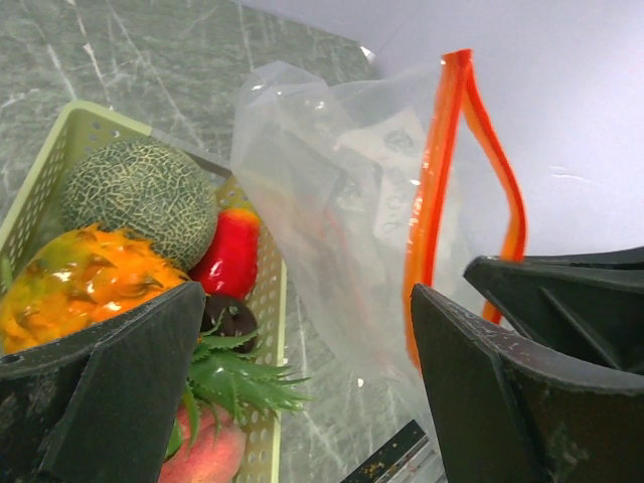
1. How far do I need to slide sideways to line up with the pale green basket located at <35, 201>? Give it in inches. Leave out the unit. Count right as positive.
-8.4
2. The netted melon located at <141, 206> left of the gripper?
yes
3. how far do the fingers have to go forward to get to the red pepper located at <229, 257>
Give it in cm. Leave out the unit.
14.2
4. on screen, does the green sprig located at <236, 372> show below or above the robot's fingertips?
below
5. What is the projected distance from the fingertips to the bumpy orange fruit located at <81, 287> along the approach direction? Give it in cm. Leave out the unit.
2.9
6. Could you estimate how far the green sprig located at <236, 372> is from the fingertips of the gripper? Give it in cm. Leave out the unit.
13.2
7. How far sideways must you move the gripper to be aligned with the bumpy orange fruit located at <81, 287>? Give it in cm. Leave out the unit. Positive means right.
-12.5
